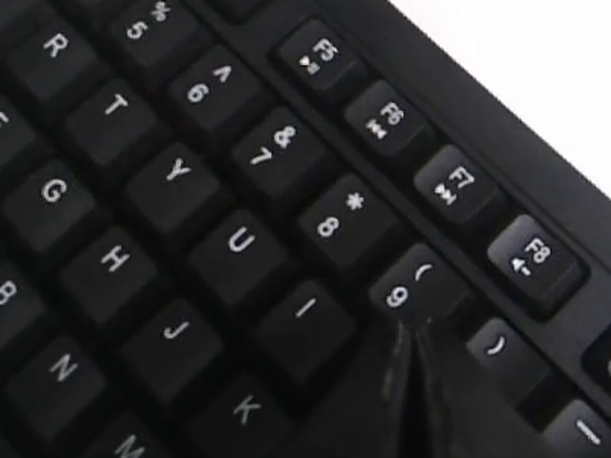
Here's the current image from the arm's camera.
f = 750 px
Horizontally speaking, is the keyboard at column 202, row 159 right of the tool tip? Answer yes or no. No
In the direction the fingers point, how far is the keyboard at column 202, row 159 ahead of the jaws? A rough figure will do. 0.04 m along the approach axis.
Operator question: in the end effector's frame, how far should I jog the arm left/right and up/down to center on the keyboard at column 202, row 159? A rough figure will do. It's 0.04 m left and 0.03 m up in the gripper's frame.
